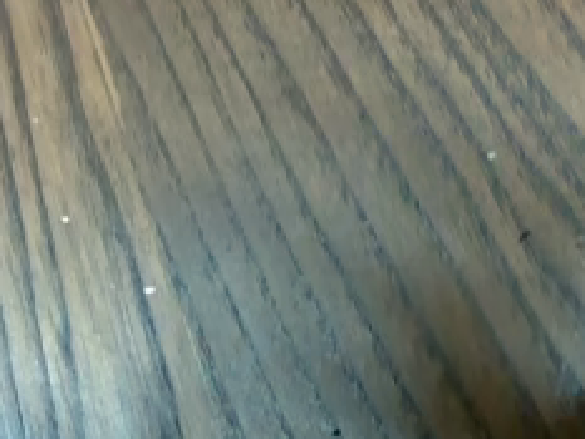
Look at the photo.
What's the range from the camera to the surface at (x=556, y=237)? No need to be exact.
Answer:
12 centimeters.
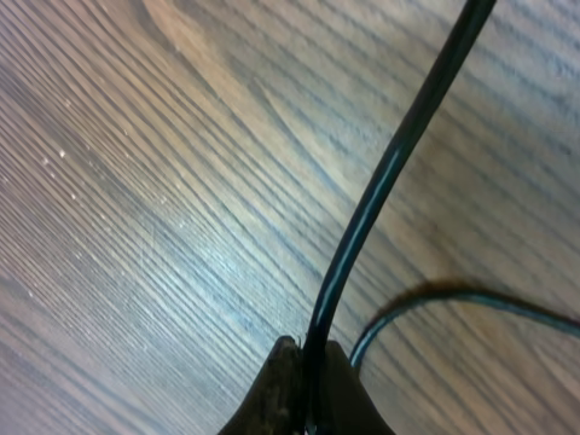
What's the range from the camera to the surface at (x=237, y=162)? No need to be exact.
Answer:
16 centimeters.
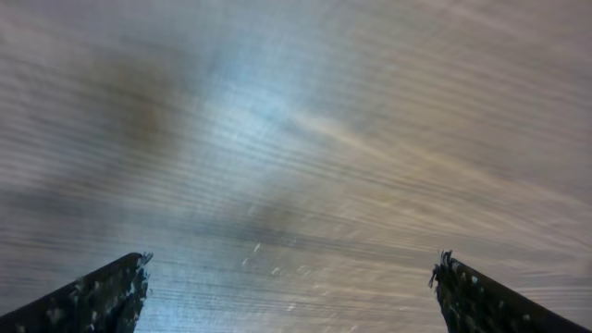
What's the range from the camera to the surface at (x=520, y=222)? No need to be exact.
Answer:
27 centimeters.
